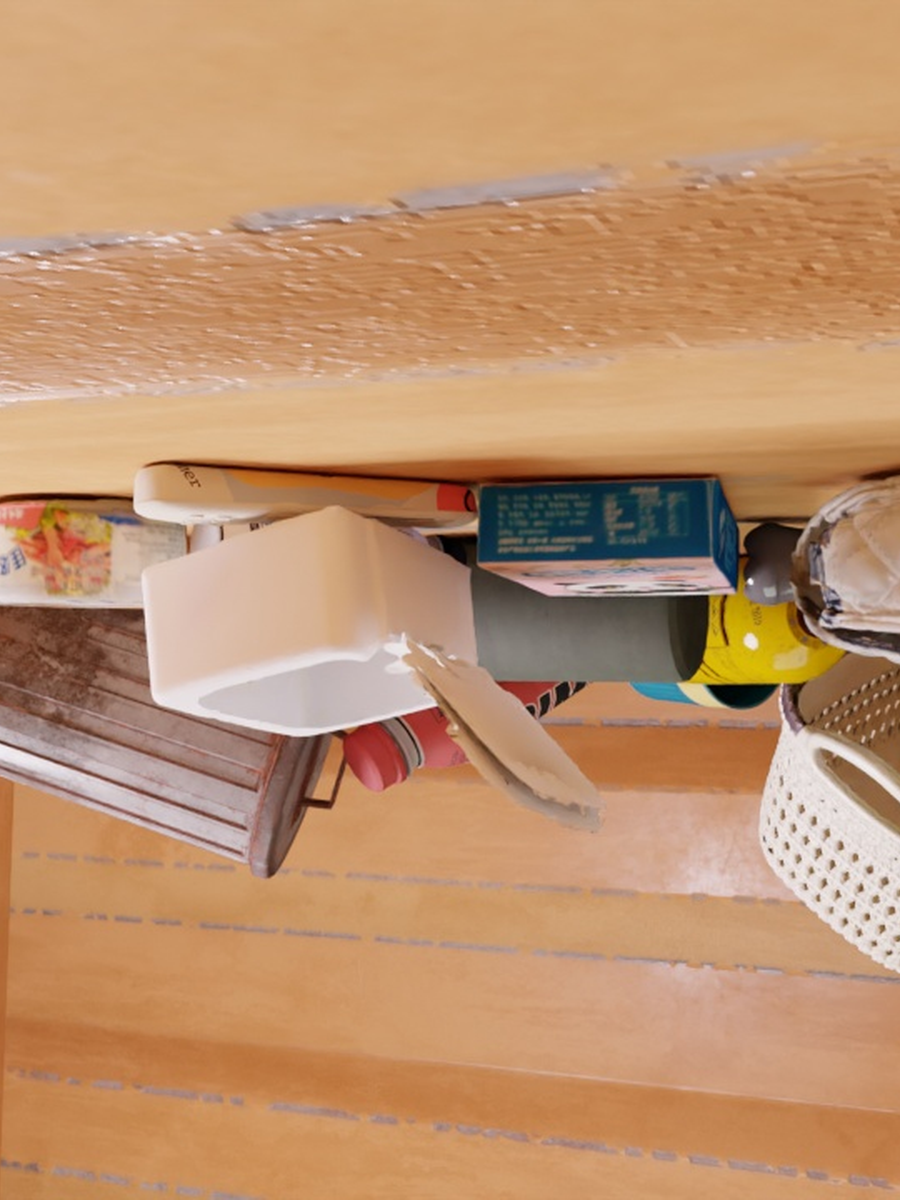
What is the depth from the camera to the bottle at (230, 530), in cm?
64.6
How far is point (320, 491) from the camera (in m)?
0.552
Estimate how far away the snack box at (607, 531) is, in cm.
61.4
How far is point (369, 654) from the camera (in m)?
0.512
